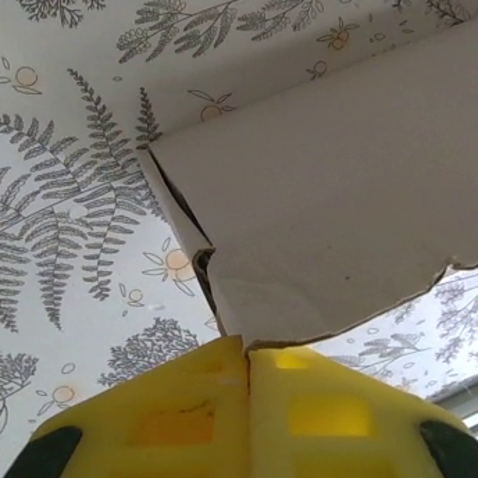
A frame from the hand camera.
hmm, the paper box near x=453, y=136... left of my hand or right? Format: JSON
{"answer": "right"}
Report the distance the paper box near x=453, y=136 lies ahead of the fingertips along the gripper's heading. [inches] Format: JSON
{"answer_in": 2.4}
Robot, how far up or down in your own frame do you need to shift to line up with the paper box near x=453, y=136, in inches? Format: JSON Use signs: + is up.
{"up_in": 0.7}
